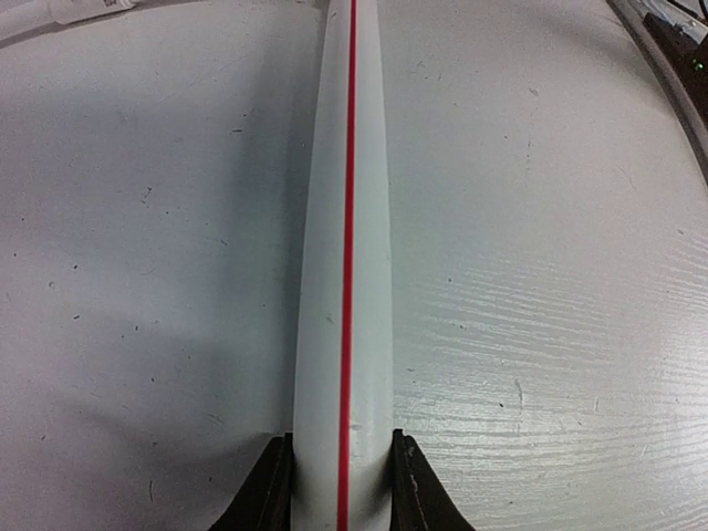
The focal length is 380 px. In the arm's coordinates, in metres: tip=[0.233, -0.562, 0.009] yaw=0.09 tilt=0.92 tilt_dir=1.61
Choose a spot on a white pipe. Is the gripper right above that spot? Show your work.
White pipe: at (318, 371)
Where the gripper would land: (344, 448)
Error right in the picture ≈ -0.008 m
Error up in the picture ≈ 0.021 m
Picture right, in the arm's axes = (cos(yaw), sin(yaw)) = (cos(0.09), sin(0.09)) = (0.996, 0.090)
Picture up, in the arm's axes = (-sin(yaw), cos(yaw)) = (-0.090, 0.996)
Move = error right · picture right + error up · picture up = -0.008 · (0.996, 0.090) + 0.021 · (-0.090, 0.996) = (-0.010, 0.020) m
Target = tip + move = (0.233, -0.562) + (-0.010, 0.020) = (0.223, -0.542) m
Distance to move = √((-0.010)² + 0.020²) = 0.022 m
Lined up (within 0.02 m)? 0.022 ≥ 0.02, so no
